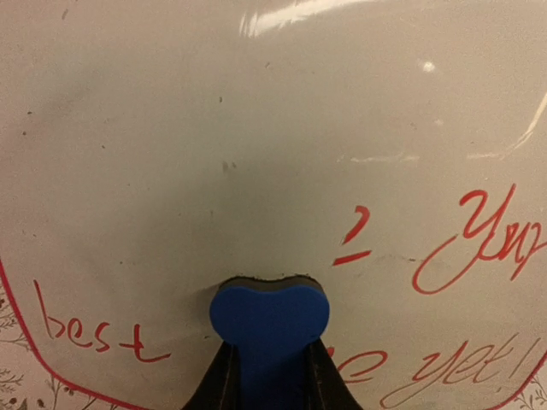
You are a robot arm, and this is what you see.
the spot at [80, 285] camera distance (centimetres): 10.4
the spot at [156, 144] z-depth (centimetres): 8.4
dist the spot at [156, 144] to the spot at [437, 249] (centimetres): 10.1
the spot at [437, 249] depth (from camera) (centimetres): 9.2
